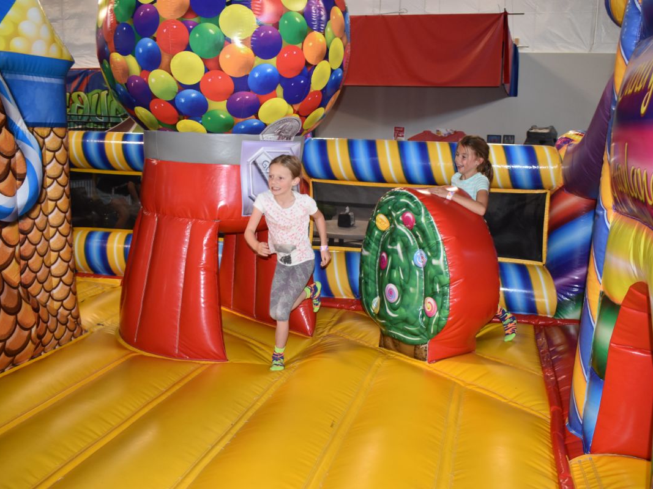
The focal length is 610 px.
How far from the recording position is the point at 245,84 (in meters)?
2.14

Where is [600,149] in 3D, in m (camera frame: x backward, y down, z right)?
(-2.25, -0.35, 1.01)

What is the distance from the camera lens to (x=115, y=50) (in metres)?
2.21

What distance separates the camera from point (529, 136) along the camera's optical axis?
5.70 metres

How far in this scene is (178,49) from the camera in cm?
207

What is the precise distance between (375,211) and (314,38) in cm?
75

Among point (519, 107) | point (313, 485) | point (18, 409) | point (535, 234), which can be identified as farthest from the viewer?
point (519, 107)

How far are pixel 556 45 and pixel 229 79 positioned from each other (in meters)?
5.90

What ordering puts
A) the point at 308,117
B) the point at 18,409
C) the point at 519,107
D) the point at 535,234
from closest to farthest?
1. the point at 18,409
2. the point at 308,117
3. the point at 535,234
4. the point at 519,107

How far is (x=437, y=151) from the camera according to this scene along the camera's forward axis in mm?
2997

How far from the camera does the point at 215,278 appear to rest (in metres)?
2.44

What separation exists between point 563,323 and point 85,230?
2.66m

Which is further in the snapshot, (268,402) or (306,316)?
(306,316)

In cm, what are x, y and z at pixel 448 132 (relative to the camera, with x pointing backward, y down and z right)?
(-622, -114, 124)

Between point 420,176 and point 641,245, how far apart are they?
5.49 ft

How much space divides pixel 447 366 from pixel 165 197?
129 centimetres

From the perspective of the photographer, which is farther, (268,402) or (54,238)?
(54,238)

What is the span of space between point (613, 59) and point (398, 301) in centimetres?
559

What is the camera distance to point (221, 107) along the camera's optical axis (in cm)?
220

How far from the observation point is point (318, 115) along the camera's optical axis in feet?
8.14

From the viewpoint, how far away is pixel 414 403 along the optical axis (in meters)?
2.05

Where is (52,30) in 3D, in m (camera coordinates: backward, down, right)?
(-2.36, -0.82, -1.05)

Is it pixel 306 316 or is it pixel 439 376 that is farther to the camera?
pixel 306 316
